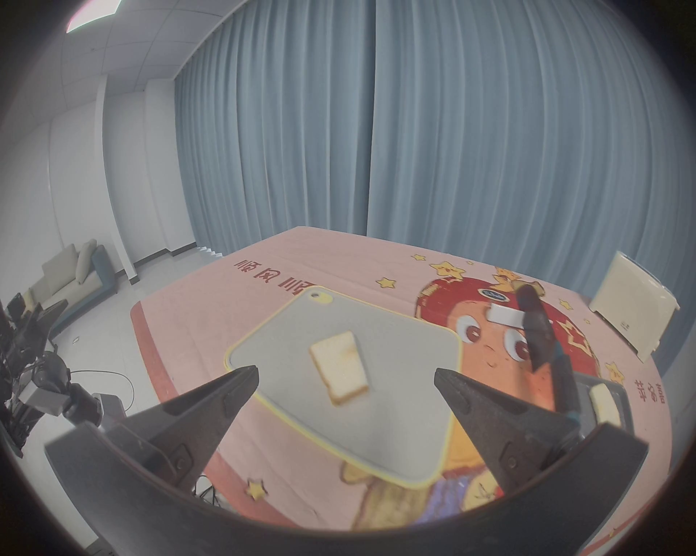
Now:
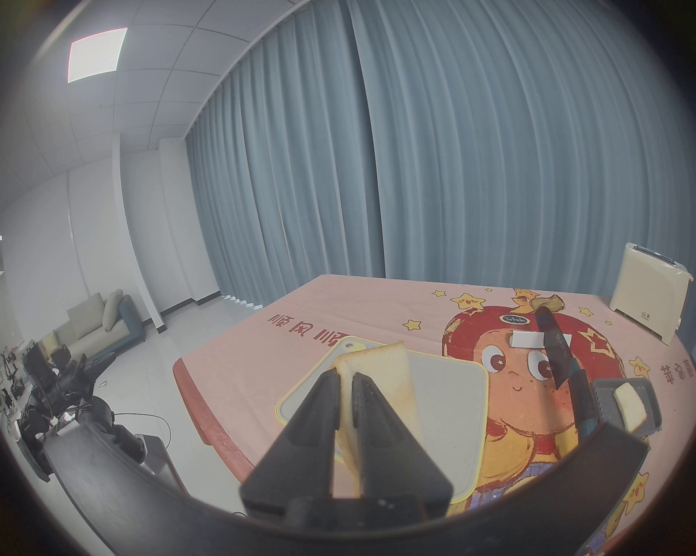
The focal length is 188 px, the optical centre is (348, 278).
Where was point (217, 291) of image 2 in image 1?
[193, 242]
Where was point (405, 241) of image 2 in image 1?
[392, 206]
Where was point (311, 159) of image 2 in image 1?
[305, 107]
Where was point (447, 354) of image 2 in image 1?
[420, 316]
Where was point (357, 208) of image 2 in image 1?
[347, 164]
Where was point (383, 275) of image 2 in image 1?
[363, 234]
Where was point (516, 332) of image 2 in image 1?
[494, 307]
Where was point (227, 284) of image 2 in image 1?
[203, 235]
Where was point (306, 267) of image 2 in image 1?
[286, 220]
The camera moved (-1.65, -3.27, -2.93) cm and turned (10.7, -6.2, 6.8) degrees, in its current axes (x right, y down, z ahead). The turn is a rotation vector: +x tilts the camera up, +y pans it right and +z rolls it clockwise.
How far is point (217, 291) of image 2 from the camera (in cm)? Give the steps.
In image 1: (193, 242)
Lens distortion: too large to triangulate
Depth: about 296.9 cm
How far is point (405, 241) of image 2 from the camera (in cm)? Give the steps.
In image 1: (392, 206)
Lens distortion: small
Corrected for the turn = (392, 206) rotated by (-10.7, 6.2, -6.8) degrees = (404, 237)
Shift in y = 237 - 241 = -4 px, too small to triangulate
Depth: about 102.6 cm
